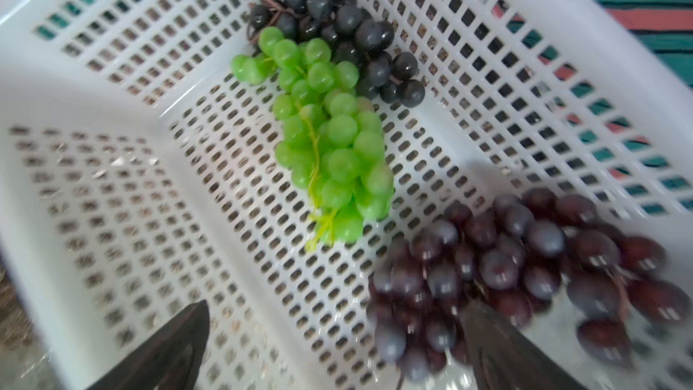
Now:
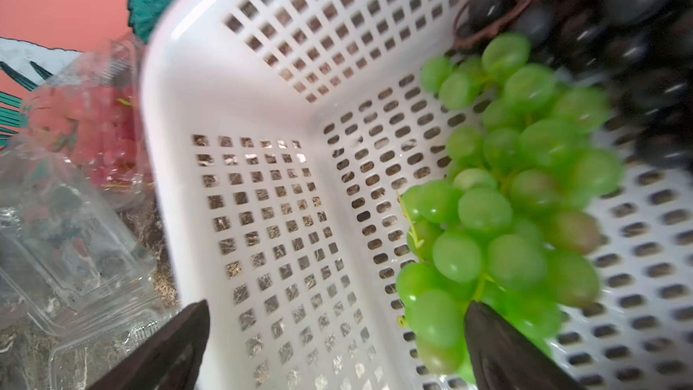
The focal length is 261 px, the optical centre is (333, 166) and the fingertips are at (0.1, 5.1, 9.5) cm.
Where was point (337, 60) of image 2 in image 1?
[162, 65]
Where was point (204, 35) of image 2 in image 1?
[12, 43]
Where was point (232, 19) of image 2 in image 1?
[43, 30]
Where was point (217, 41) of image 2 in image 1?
[30, 48]
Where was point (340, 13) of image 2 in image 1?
[151, 26]
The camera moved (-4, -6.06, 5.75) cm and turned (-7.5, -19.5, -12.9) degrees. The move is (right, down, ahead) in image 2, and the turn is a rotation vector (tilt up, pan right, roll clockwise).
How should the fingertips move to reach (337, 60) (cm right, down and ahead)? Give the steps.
Same point in image 1: (162, 65)
Lens distortion: small
Corrected for the turn = (162, 65) rotated by (7.5, 19.5, 12.9) degrees = (289, 16)
Shift in x = 289 - 337 = -48 px
Pixels from centre = 289 - 333 = -44 px
Depth = (focal length * move right - pixels from centre * move ahead) / shift = (261 * (-4) - (-44) * 5.75) / (-48) = (-1044 - (-253)) / (-48) = -791 / (-48) = 16.5 cm
Right of the camera ≈ 0.2 cm
Down from the camera ≈ -6.2 cm
Offset = (right, down, depth) - fingertips = (0.2, -6.2, 16.5) - (0.1, 5.1, 9.5) = (0.1, -11.3, 7.0) cm
If I closed now, would that point be between the fingertips? no
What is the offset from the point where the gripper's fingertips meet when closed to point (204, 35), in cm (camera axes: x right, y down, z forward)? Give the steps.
Same point in image 1: (12, 43)
Lens distortion: small
Corrected for the turn = (12, 43) rotated by (7.5, 19.5, 12.9) degrees = (188, -10)
Shift in y = -10 - 35 = -45 px
Pixels from centre = -10 - 166 = -176 px
Depth = (focal length * move down - pixels from centre * move ahead) / shift = (261 * (-6.06) - (-176) * 5.75) / (-45) = (-1581.66 - (-1012)) / (-45) = -569.66 / (-45) = 12.7 cm
Right of the camera ≈ -6.3 cm
Down from the camera ≈ -6.0 cm
Offset = (right, down, depth) - fingertips = (-6.3, -6.0, 12.7) - (0.1, 5.1, 9.5) = (-6.4, -11.1, 3.2) cm
If I closed now, would that point be between the fingertips? no
